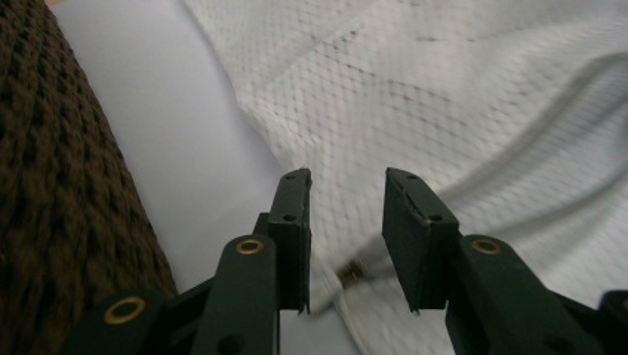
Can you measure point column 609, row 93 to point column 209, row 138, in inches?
about 8.4 in
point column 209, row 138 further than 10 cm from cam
yes
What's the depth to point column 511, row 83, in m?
about 0.175 m
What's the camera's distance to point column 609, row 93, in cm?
about 16.3 cm
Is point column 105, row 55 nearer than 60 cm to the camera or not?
yes
